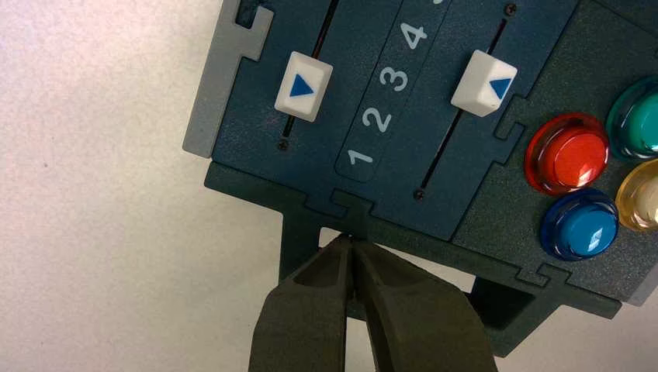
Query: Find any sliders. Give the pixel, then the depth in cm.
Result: (305,86), 10.3 cm
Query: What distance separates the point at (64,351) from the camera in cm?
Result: 17.0 cm
